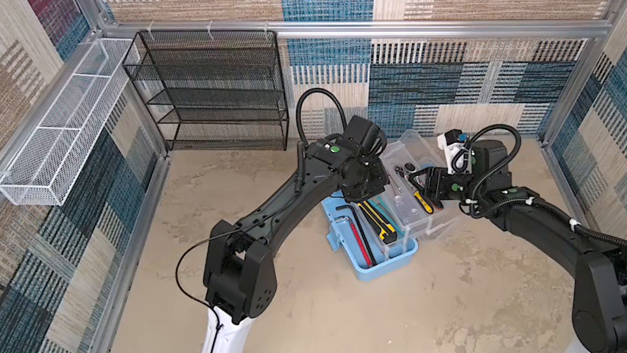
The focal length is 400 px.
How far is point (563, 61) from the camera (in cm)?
107.6
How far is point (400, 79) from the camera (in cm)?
111.9
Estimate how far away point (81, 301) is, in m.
0.88
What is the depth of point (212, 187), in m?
1.15
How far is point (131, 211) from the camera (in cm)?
109.7
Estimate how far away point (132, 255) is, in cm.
103.9
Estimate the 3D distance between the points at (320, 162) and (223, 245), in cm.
20.5
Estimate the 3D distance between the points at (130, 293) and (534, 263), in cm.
96.6
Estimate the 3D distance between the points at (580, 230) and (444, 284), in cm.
42.2
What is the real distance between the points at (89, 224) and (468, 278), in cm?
88.0
